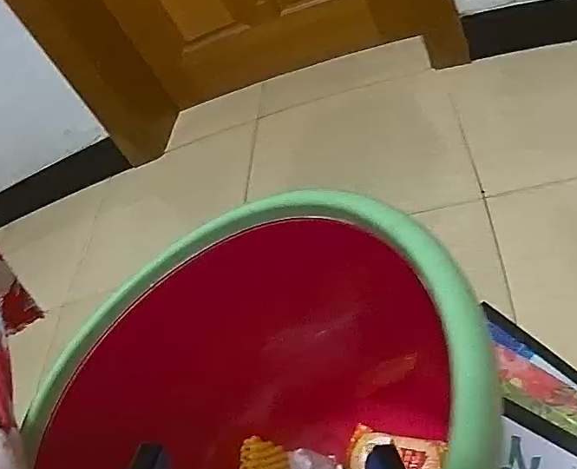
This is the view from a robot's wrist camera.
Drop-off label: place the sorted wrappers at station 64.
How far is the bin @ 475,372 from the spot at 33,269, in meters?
1.51 m
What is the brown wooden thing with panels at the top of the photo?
It is a door.
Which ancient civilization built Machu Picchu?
Machu Picchu was built by the Inca.
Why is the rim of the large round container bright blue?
The rim isn't blue; it is light green.
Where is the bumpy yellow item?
The bumpy yellow item is inside the bin.
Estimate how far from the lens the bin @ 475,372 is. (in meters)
0.16 m
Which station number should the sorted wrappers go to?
The sorted wrappers should go to station 64.
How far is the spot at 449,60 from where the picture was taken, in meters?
1.24 m
